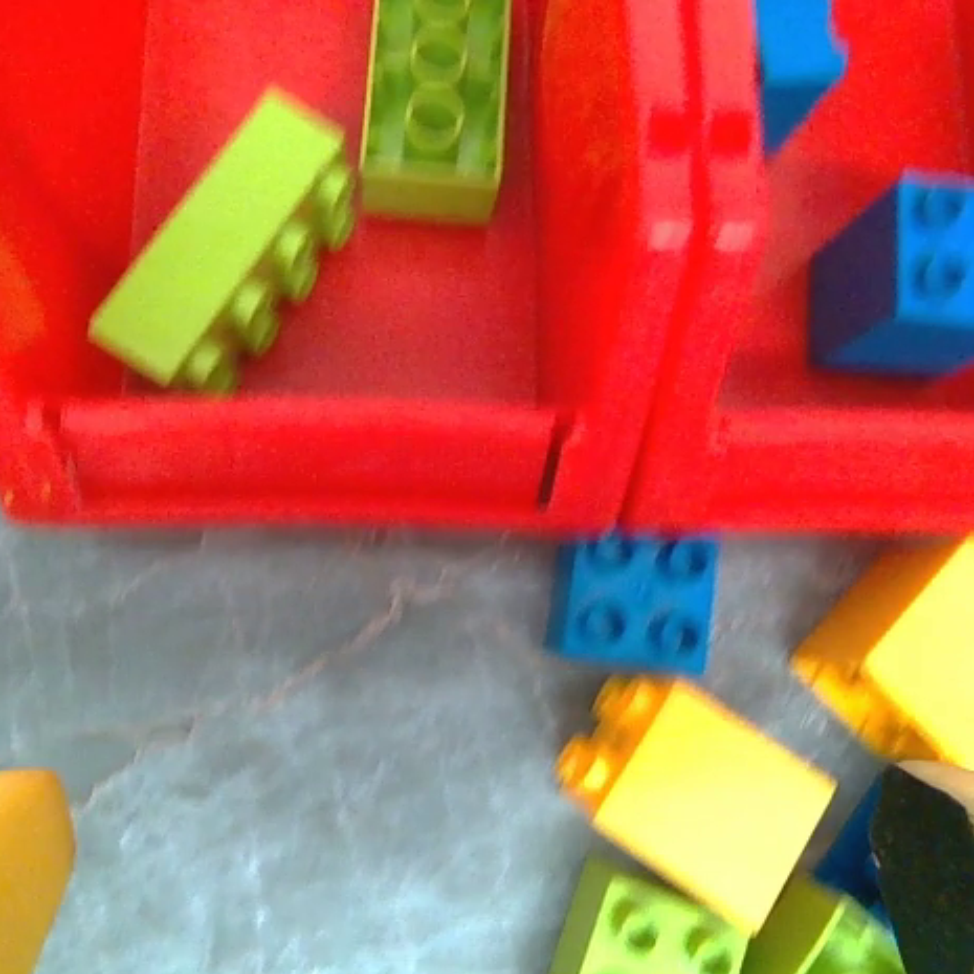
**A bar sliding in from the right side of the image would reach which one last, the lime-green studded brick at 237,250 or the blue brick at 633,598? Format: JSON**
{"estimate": "the lime-green studded brick"}

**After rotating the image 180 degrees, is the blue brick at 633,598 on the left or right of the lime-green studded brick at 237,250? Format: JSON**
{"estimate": "left"}

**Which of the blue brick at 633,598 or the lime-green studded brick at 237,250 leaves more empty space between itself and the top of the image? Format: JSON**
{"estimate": "the blue brick"}

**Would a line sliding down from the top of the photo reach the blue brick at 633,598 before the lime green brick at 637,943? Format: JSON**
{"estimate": "yes"}

